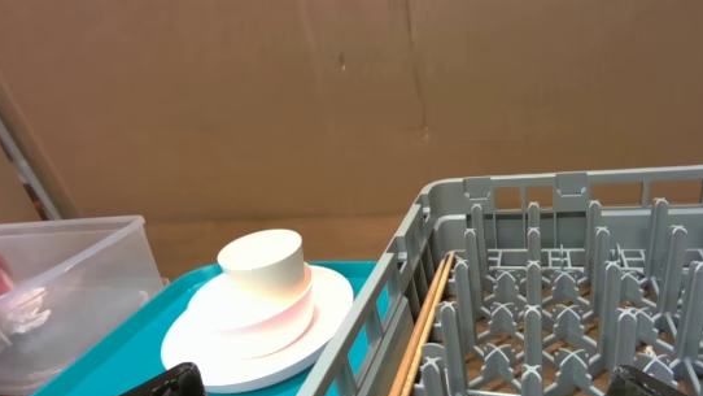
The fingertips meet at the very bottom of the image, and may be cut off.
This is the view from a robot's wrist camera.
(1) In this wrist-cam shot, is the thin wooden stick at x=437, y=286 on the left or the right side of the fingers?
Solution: Right
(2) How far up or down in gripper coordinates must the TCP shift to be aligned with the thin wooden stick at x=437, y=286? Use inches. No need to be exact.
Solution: 6 inches down
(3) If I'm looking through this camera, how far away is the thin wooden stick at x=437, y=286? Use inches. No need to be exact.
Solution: 16 inches
